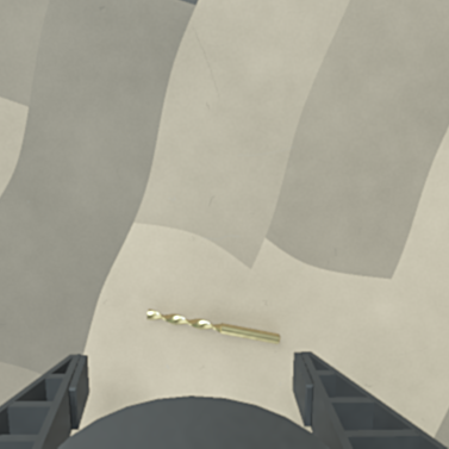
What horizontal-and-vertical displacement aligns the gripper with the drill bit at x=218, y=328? right: 0.4 in, up: 0.0 in
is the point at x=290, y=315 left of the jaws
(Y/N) N
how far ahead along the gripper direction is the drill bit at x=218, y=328 1.0 in
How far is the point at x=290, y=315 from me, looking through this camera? 7.4 in
